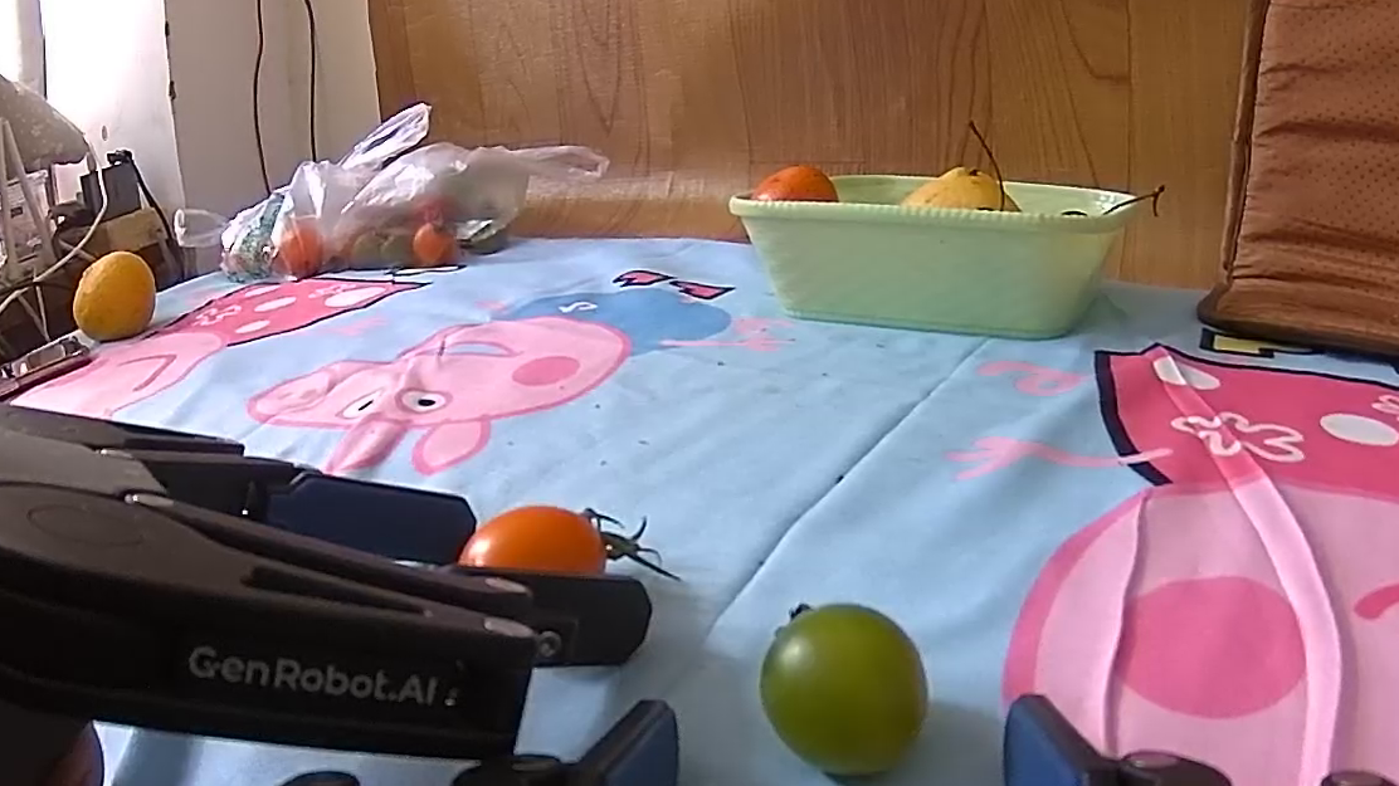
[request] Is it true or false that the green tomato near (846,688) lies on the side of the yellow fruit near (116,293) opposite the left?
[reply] True.
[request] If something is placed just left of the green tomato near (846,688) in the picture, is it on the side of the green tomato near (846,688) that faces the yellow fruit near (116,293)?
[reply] Yes.
